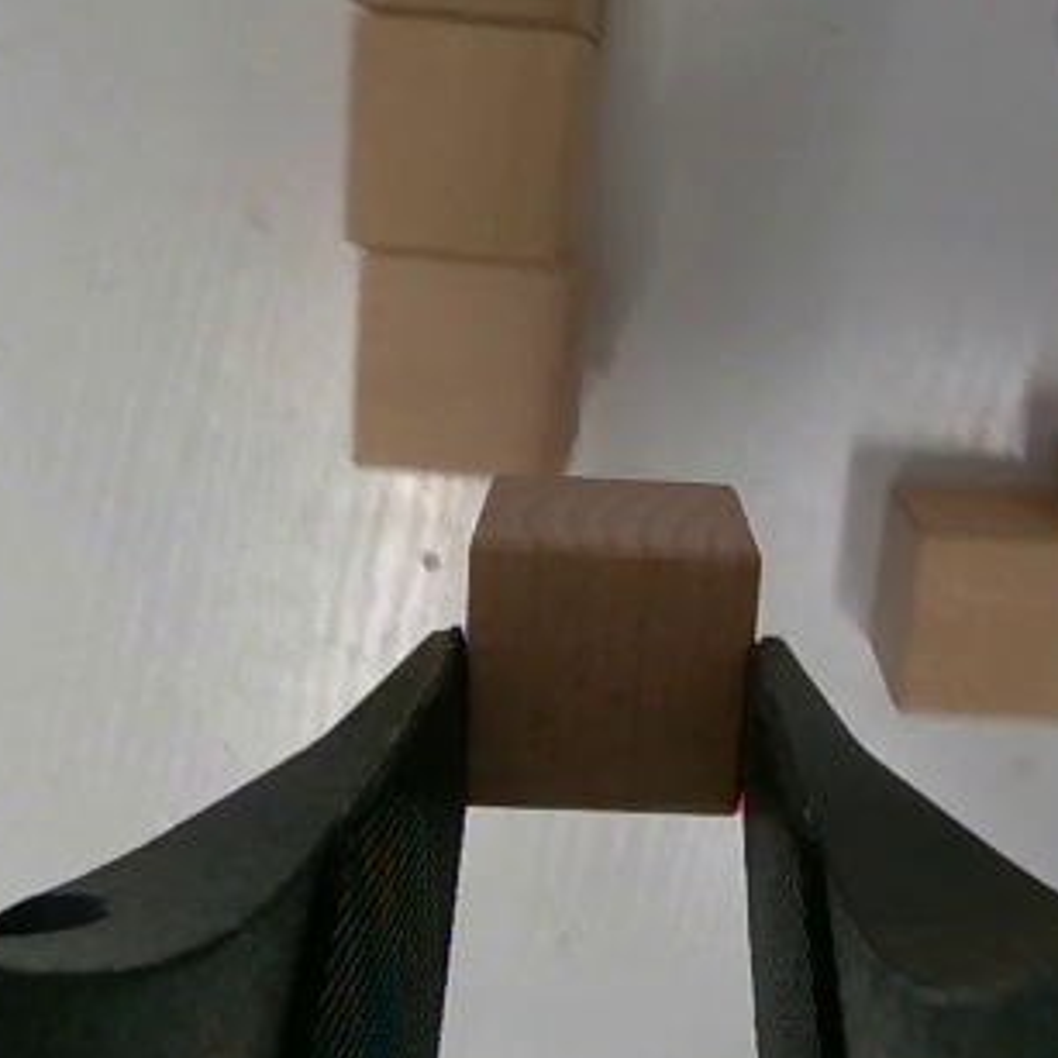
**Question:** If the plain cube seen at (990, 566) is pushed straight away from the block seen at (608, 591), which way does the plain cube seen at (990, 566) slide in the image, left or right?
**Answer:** right

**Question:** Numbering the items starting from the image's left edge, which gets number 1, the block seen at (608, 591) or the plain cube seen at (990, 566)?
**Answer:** the block

